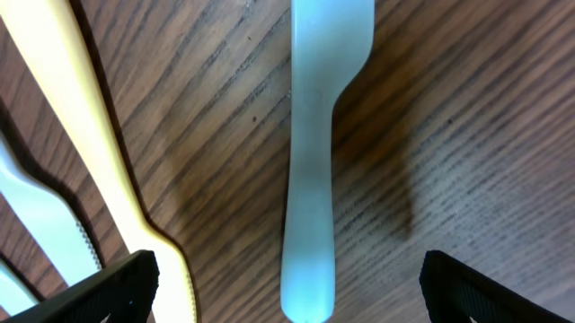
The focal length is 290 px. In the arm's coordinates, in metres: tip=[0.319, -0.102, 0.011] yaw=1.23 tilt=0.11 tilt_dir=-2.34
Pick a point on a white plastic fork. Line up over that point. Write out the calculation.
White plastic fork: pixel (332, 22)
Where the gripper would land: (289, 235)
Offset right in the picture ≈ 0.011 m
Offset up in the picture ≈ 0.073 m
Picture right, in the arm's axes = (cos(yaw), sin(yaw)) = (cos(1.23), sin(1.23)) = (0.334, 0.942)
Picture up, in the arm's axes = (-sin(yaw), cos(yaw)) = (-0.942, 0.334)
Move = offset right * picture right + offset up * picture up = 0.011 * (0.334, 0.942) + 0.073 * (-0.942, 0.334) = (-0.065, 0.035) m
Goal = tip + move = (0.319, -0.102) + (-0.065, 0.035) = (0.254, -0.067) m
Length of the move = sqrt((-0.065)^2 + 0.035^2) = 0.074 m
Lined up already (within 0.02 m)? 0.074 >= 0.02, so no
